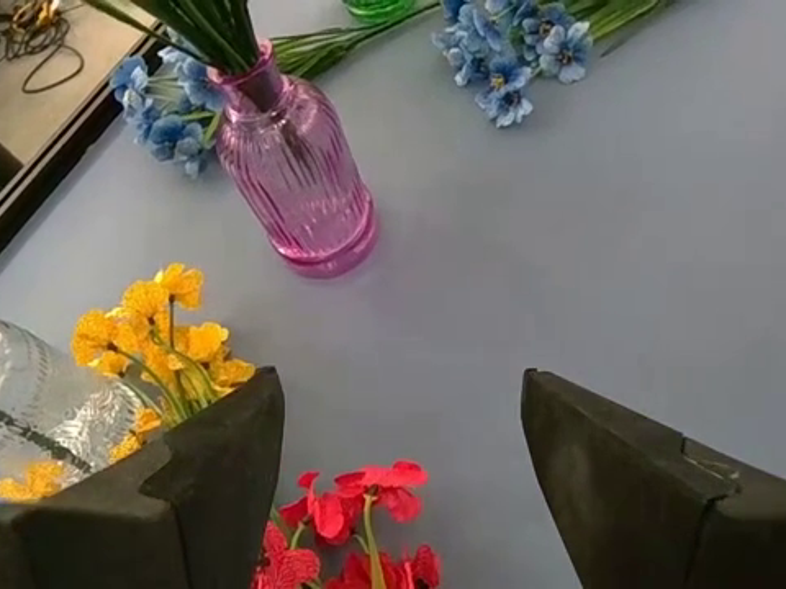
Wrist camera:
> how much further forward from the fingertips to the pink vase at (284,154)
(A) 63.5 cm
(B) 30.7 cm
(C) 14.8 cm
(C) 14.8 cm
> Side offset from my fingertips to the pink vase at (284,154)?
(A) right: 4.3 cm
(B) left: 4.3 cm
(B) left: 4.3 cm
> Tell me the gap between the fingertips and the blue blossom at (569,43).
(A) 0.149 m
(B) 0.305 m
(B) 0.305 m
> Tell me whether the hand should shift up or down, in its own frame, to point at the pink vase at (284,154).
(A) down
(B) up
(B) up
